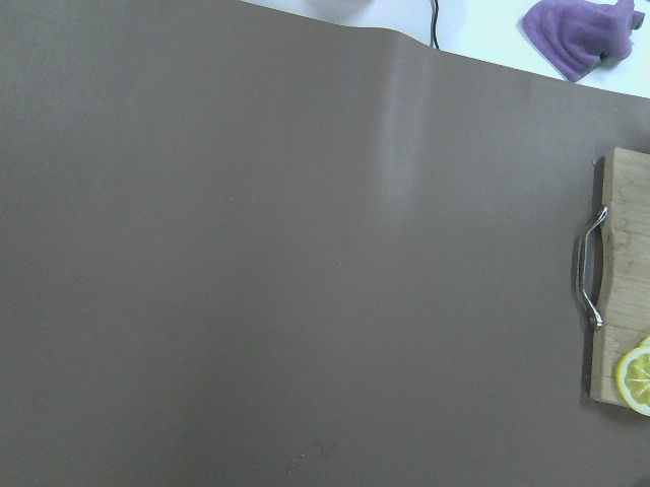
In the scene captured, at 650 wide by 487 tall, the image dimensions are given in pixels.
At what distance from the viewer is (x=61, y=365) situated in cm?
39.4

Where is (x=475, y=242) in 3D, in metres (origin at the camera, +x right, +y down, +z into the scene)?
(0.140, -0.003, 0.440)

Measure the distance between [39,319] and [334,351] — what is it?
0.835 ft

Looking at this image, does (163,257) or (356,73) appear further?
(356,73)

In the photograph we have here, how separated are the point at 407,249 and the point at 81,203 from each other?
0.989 ft

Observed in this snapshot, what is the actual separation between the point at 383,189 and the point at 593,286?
0.696 feet

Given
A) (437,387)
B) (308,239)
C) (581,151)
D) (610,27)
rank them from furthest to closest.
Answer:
(610,27), (581,151), (308,239), (437,387)

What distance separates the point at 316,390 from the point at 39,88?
392 millimetres

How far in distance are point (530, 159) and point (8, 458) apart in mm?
529

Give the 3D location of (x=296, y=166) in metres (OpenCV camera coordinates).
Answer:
(-0.028, -0.076, 0.452)

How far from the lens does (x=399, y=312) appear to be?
42.0cm

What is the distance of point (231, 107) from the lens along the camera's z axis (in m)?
0.465

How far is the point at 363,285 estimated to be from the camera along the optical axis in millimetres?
425

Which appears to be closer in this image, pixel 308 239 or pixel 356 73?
pixel 308 239

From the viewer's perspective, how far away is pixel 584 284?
0.432 meters

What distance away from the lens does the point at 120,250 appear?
16.62 inches

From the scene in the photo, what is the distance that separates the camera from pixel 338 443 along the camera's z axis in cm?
38.9

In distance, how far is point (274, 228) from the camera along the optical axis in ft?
1.426

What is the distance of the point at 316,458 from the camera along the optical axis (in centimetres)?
38.5

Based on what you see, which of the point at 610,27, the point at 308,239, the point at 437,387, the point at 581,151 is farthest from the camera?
the point at 610,27

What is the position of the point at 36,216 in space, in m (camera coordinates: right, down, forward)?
(-0.262, -0.027, 0.426)

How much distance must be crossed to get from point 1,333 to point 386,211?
0.351 meters

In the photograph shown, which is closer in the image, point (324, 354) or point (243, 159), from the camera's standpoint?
point (324, 354)
